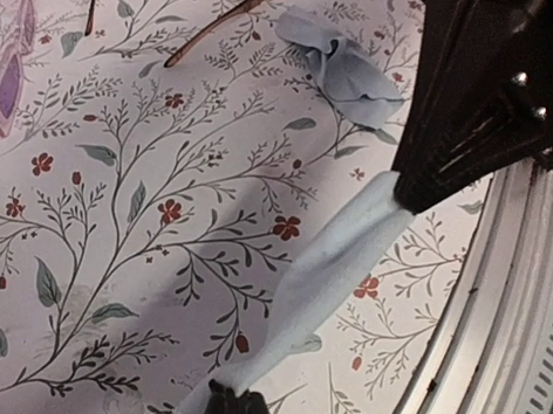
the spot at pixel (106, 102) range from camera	26.4 centimetres
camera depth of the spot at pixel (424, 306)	24.9 centimetres
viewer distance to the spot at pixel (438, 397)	22.4 centimetres
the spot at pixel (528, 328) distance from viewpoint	25.7 centimetres
